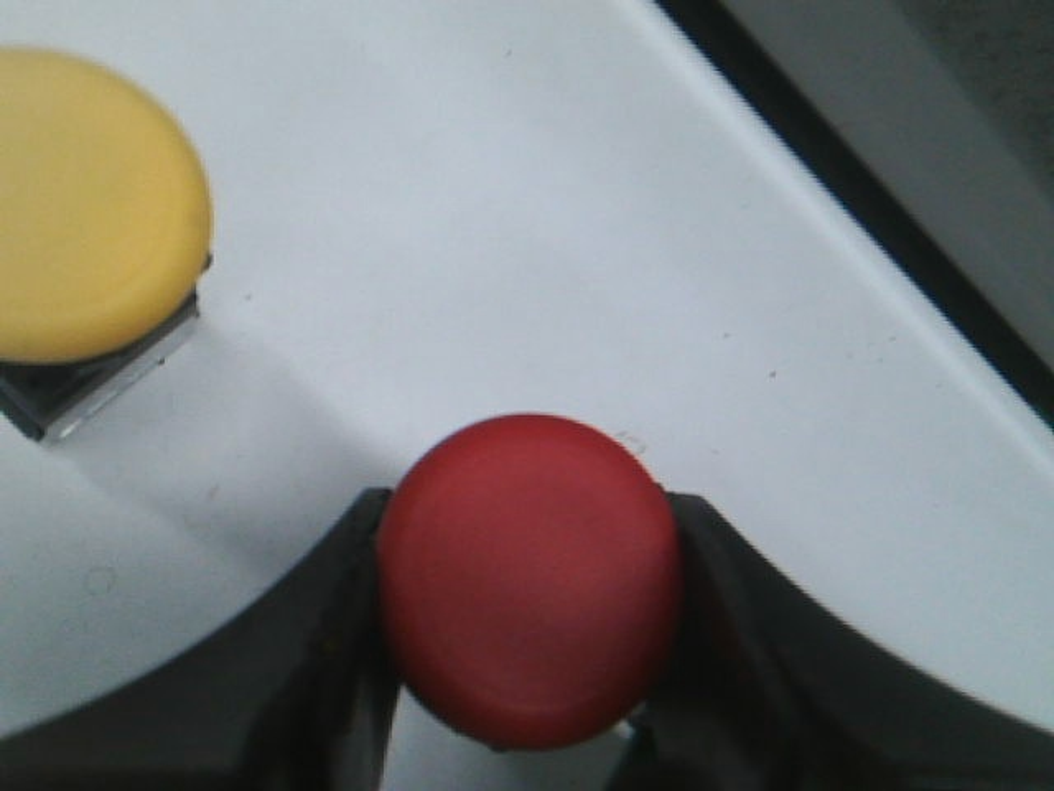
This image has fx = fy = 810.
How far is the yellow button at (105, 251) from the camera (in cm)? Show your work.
Actual size ≈ 3.6 cm
Endpoints: (105, 70), (105, 351)
Size in the image = 351 - 70 = 281 px
Depth = focal length * actual size / size in the image = 810 * 3.6 / 281 = 10.4 cm
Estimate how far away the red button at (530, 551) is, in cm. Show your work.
Actual size ≈ 4.1 cm
Endpoints: (530, 416), (530, 747)
Size in the image = 747 - 416 = 331 px
Depth = focal length * actual size / size in the image = 810 * 4.1 / 331 = 10.0 cm
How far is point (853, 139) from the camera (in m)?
0.26
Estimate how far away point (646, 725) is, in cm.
20.5
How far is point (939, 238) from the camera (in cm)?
27.0
